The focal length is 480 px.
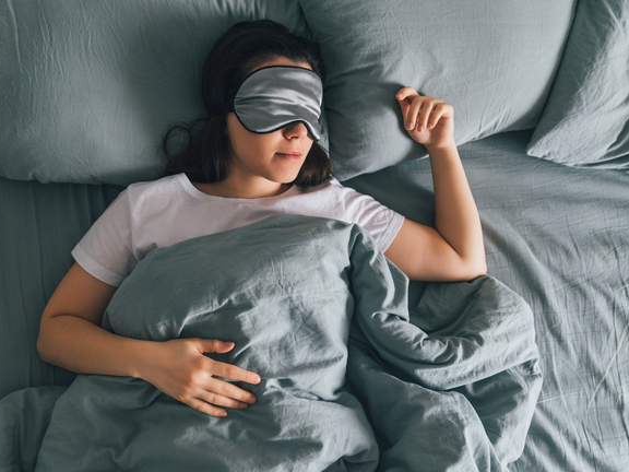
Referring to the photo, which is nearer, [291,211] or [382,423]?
[382,423]

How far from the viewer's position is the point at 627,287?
1.04 meters

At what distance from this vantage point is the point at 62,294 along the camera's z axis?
2.85 ft

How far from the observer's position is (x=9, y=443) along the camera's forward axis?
0.78 meters

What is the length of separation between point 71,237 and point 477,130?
34.4 inches

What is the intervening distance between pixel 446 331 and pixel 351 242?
0.85 ft

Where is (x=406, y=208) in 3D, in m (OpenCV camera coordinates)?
(0.21, -0.06, 1.07)

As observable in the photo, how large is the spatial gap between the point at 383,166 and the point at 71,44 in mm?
643

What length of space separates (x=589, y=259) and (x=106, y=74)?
1.06 m

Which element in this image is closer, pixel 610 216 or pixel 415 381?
pixel 415 381

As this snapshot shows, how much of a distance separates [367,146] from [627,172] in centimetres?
64

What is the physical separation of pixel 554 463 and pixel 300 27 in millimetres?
998

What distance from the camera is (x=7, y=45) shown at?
2.82ft

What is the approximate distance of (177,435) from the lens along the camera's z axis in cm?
71

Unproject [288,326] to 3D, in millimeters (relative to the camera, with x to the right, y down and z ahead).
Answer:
(-41, 145, 775)

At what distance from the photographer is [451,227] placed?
3.22 ft

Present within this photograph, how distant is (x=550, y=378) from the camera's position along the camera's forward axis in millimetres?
966

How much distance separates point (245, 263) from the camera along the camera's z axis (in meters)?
0.77

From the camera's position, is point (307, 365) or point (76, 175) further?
point (76, 175)

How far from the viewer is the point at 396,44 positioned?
36.9 inches

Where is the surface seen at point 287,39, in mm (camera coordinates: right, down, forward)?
(-50, -365, 896)
